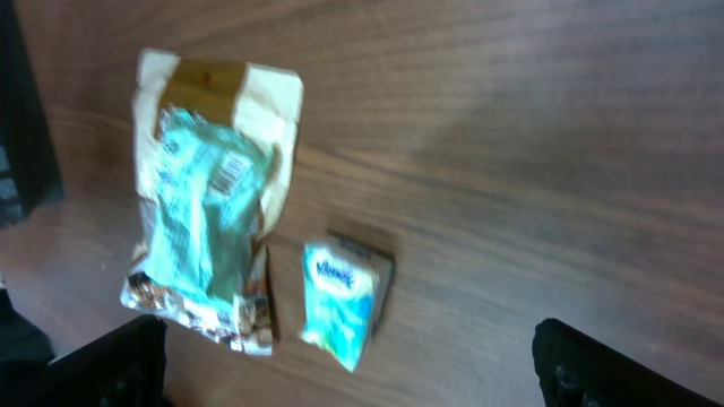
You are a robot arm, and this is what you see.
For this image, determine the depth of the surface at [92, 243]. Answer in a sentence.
It's roughly 45.1 centimetres from the lens.

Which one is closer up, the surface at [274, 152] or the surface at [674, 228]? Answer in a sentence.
The surface at [674, 228] is closest.

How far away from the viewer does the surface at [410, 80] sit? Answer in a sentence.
It's roughly 19.2 centimetres from the lens.

